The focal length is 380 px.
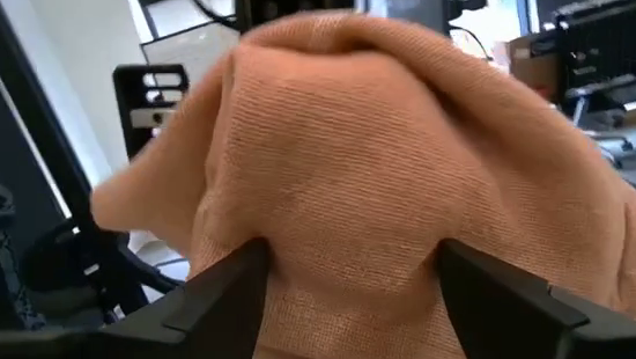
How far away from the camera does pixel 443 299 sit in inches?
4.00

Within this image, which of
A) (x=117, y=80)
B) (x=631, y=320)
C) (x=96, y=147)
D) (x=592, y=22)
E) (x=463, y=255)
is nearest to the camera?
(x=631, y=320)

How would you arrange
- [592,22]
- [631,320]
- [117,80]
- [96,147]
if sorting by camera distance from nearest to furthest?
[631,320], [117,80], [592,22], [96,147]

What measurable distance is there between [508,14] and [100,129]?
3704 mm

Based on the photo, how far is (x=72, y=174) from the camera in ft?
1.777

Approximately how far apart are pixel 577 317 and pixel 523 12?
382.9cm

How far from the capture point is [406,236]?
0.100m

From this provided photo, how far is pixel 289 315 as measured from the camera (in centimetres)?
10.9

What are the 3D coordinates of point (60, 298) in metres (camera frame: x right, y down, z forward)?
(-0.989, 0.456, 1.424)

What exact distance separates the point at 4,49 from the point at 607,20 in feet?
7.399

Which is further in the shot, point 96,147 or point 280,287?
point 96,147

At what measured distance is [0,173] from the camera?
176.6 centimetres

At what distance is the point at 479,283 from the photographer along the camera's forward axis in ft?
0.269

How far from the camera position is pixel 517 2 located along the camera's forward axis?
125.00 inches

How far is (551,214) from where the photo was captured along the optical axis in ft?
0.351

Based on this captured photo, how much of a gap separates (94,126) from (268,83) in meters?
3.857

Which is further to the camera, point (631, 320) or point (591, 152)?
point (591, 152)

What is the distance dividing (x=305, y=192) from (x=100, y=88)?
380.2 centimetres

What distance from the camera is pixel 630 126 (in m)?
3.213

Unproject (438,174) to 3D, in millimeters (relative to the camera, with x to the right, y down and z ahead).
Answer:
(32, -1, 99)

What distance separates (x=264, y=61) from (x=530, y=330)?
0.279ft

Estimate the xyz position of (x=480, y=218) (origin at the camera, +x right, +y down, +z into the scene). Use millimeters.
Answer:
(44, 11, 101)

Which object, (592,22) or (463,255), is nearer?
(463,255)
